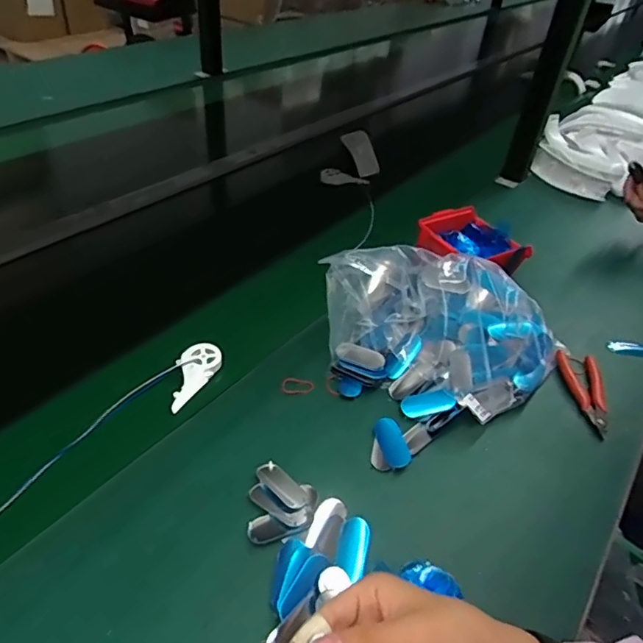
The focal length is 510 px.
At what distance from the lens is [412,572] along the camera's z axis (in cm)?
41.9

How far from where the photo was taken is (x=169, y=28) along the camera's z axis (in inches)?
93.07

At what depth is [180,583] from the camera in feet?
1.33

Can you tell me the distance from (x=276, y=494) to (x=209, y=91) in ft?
4.06

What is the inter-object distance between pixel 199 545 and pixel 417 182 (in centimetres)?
92.4

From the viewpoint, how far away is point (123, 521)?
0.42 metres

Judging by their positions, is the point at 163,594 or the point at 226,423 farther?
the point at 226,423

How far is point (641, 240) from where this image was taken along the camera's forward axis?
0.87 meters

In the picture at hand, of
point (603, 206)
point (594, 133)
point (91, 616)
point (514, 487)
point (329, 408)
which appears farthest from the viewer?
point (594, 133)

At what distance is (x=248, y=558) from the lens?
0.42 metres

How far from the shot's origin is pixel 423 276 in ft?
1.87

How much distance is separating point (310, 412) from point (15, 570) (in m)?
0.29

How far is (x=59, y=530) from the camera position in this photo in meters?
0.40

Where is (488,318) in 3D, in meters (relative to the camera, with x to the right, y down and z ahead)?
(0.194, -0.004, 0.590)

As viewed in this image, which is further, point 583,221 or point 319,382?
point 583,221

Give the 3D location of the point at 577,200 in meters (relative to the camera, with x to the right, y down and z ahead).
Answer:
(0.490, -0.231, 0.975)

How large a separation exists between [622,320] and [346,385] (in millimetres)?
420

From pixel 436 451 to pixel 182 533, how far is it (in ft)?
0.86

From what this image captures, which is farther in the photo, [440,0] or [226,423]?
[440,0]

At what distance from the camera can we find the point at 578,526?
0.47 m

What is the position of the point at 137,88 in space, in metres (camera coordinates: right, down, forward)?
(-0.833, -1.057, 2.313)

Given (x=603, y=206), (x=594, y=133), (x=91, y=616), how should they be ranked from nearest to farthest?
(x=91, y=616), (x=603, y=206), (x=594, y=133)

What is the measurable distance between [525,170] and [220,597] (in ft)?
3.02
